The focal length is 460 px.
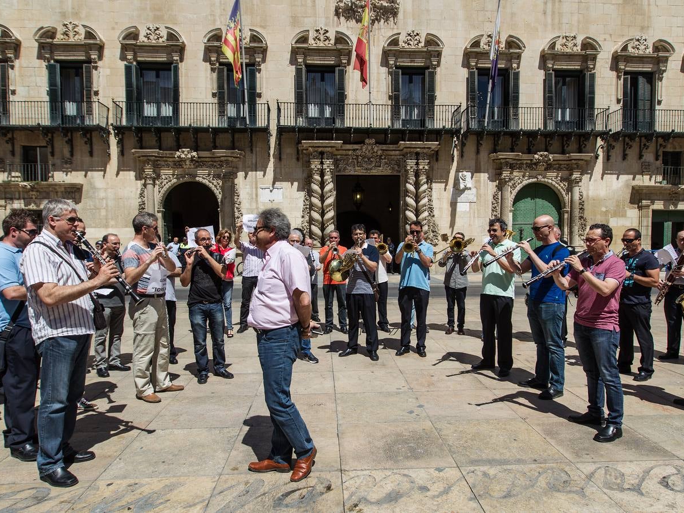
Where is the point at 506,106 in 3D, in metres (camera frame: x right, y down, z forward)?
(6.88, -6.25, 19.03)

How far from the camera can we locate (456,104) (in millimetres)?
18913

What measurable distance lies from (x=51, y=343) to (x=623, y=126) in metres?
21.7

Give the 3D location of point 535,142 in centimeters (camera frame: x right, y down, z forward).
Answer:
(814, -478, 1911)

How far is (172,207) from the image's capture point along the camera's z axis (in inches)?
873

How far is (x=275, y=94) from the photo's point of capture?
18.7 meters

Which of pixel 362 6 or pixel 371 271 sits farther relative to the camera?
pixel 362 6

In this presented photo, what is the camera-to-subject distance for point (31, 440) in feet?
13.2

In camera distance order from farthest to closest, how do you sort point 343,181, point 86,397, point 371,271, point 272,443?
point 343,181
point 371,271
point 86,397
point 272,443

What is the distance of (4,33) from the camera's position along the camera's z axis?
17.8m

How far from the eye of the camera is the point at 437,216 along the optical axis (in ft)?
62.9

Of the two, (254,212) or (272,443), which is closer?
(272,443)

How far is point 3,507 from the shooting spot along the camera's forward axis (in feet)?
10.6

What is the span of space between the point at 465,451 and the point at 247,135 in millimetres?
16825

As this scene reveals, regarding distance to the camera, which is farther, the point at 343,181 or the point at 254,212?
the point at 343,181

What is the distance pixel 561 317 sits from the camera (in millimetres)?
5244

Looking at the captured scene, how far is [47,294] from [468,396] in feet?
13.9

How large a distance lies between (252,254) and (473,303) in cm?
660

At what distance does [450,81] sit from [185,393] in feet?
56.5

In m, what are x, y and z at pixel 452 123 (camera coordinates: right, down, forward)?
(4.56, -5.46, 18.75)

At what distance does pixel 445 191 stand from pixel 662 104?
392 inches

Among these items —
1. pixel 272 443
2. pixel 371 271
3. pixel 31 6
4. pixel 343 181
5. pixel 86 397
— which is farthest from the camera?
pixel 343 181

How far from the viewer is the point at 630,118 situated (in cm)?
1899
